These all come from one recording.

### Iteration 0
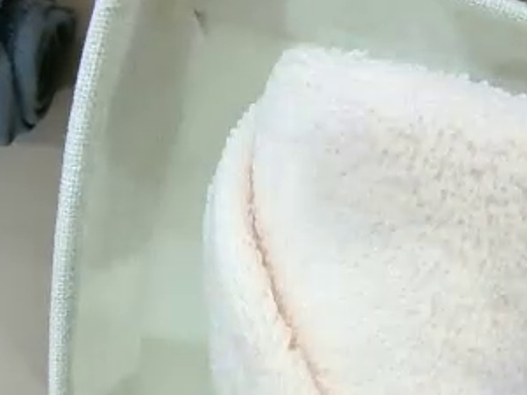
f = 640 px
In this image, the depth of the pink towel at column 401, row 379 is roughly 9 cm.
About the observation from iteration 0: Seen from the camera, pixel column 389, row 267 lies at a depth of 9 cm.

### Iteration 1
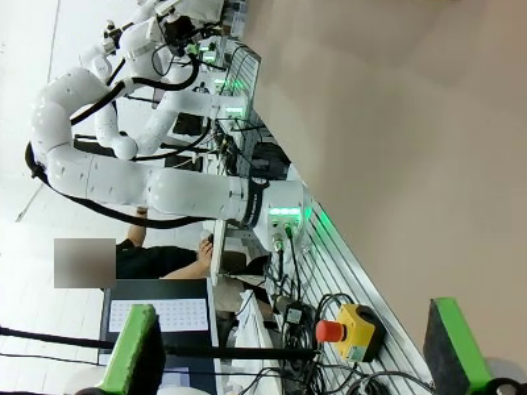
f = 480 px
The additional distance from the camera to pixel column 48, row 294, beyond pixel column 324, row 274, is 263 cm.
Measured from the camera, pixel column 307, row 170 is 78 cm away.
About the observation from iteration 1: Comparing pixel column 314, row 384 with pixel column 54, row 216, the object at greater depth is pixel column 54, row 216.
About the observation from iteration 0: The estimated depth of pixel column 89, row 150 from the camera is 18 cm.
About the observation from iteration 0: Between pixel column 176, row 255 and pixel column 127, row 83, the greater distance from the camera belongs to pixel column 176, row 255.
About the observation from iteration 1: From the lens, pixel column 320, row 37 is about 81 cm away.
